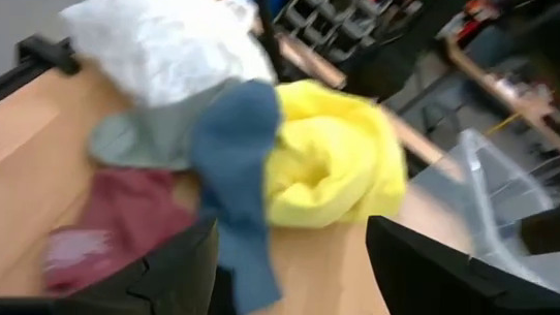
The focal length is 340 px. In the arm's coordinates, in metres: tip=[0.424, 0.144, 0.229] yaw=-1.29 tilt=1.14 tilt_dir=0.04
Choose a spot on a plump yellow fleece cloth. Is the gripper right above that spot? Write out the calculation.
Plump yellow fleece cloth: pixel (334, 170)
Where the gripper would land: below the picture
Gap right in the picture ≈ 0.140 m
Gap up in the picture ≈ 0.175 m
Picture right, in the arm's axes = (cos(yaw), sin(yaw)) = (cos(-1.29), sin(-1.29)) = (0.277, -0.961)
Picture up, in the arm's axes = (-sin(yaw), cos(yaw)) = (0.961, 0.277)
Move = gap right × picture right + gap up × picture up = 0.140 × (0.277, -0.961) + 0.175 × (0.961, 0.277) = (0.207, -0.086) m
Target = tip + move = (0.424, 0.144) + (0.207, -0.086) = (0.631, 0.058) m
Distance to move = √(0.207² + (-0.086)²) = 0.224 m
Lined up (within 0.02 m)? 0.224 ≥ 0.02, so no
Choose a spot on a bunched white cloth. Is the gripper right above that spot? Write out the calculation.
Bunched white cloth: pixel (164, 41)
Where the gripper would land: below the picture
Gap right in the picture ≈ -0.060 m
Gap up in the picture ≈ 0.266 m
Picture right, in the arm's axes = (cos(yaw), sin(yaw)) = (cos(-1.29), sin(-1.29)) = (0.277, -0.961)
Picture up, in the arm's axes = (-sin(yaw), cos(yaw)) = (0.961, 0.277)
Move = gap right × picture right + gap up × picture up = -0.060 × (0.277, -0.961) + 0.266 × (0.961, 0.277) = (0.239, 0.131) m
Target = tip + move = (0.424, 0.144) + (0.239, 0.131) = (0.663, 0.275) m
Distance to move = √(0.239² + 0.131²) = 0.273 m
Lined up (within 0.02 m)? 0.273 ≥ 0.02, so no
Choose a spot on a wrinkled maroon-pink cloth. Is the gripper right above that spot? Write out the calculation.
Wrinkled maroon-pink cloth: pixel (113, 222)
Where the gripper would land: below the picture
Gap right in the picture ≈ -0.049 m
Gap up in the picture ≈ 0.092 m
Picture right, in the arm's axes = (cos(yaw), sin(yaw)) = (cos(-1.29), sin(-1.29)) = (0.277, -0.961)
Picture up, in the arm's axes = (-sin(yaw), cos(yaw)) = (0.961, 0.277)
Move = gap right × picture right + gap up × picture up = -0.049 × (0.277, -0.961) + 0.092 × (0.961, 0.277) = (0.075, 0.073) m
Target = tip + move = (0.424, 0.144) + (0.075, 0.073) = (0.499, 0.217) m
Distance to move = √(0.075² + 0.073²) = 0.105 m
Lined up (within 0.02 m)? 0.105 ≥ 0.02, so no
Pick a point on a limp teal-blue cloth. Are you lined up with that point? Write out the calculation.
Limp teal-blue cloth: pixel (236, 176)
Where the gripper would land: below the picture
Gap right in the picture ≈ 0.046 m
Gap up in the picture ≈ 0.159 m
Picture right, in the arm's axes = (cos(yaw), sin(yaw)) = (cos(-1.29), sin(-1.29)) = (0.277, -0.961)
Picture up, in the arm's axes = (-sin(yaw), cos(yaw)) = (0.961, 0.277)
Move = gap right × picture right + gap up × picture up = 0.046 × (0.277, -0.961) + 0.159 × (0.961, 0.277) = (0.166, 0.000) m
Target = tip + move = (0.424, 0.144) + (0.166, 0.000) = (0.590, 0.144) m
Distance to move = √(0.166² + 0.000²) = 0.166 m
Lined up (within 0.02 m)? 0.166 ≥ 0.02, so no
